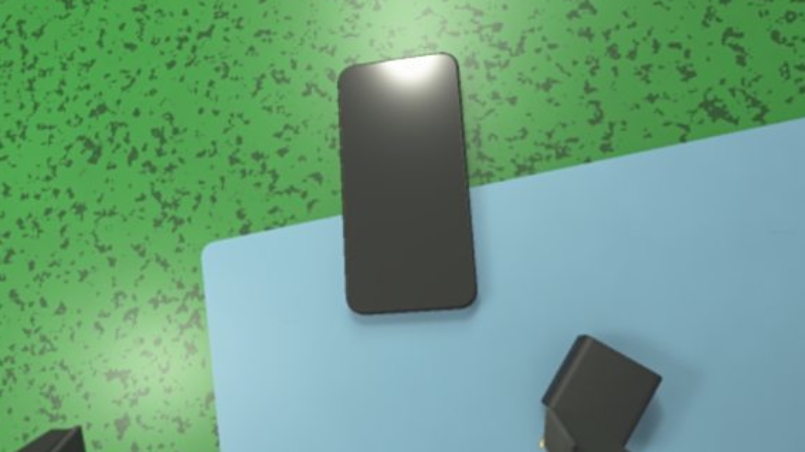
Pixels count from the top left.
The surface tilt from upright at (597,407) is 90°.
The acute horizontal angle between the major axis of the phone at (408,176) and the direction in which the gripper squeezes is 89°.
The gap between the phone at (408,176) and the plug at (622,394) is 5 cm.
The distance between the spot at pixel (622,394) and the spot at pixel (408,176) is 15 cm.
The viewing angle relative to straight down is 15°.
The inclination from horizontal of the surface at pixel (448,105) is 0°.
